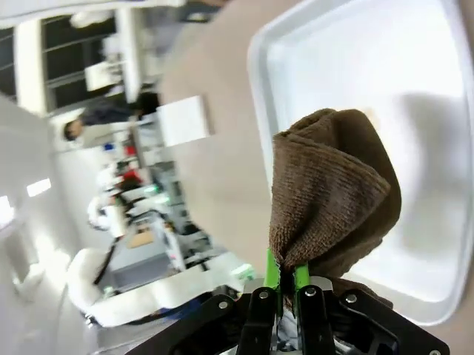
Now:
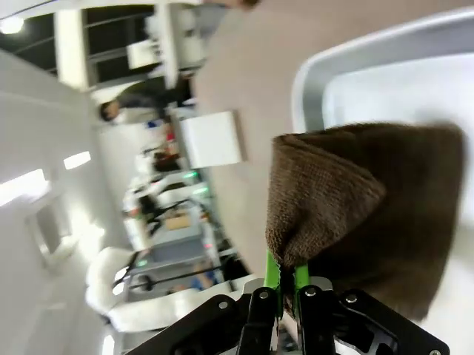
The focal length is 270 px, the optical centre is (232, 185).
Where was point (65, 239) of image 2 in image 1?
[33, 266]
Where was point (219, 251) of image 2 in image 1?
[185, 258]
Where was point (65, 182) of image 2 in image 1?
[29, 209]
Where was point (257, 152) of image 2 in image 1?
[222, 122]
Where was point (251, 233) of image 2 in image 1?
[221, 202]
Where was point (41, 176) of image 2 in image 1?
[6, 203]
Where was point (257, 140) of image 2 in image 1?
[222, 111]
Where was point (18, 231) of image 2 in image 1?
out of view
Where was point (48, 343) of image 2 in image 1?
out of view
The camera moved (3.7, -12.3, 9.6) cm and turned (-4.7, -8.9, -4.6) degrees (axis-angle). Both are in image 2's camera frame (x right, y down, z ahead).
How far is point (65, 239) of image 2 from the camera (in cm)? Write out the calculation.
Match in image 1: (33, 266)
Lens distortion: too large to triangulate
Depth ≈ 292.0 cm
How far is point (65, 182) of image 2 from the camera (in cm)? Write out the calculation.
Match in image 1: (29, 209)
Lens distortion: too large to triangulate
Depth ≈ 336.0 cm
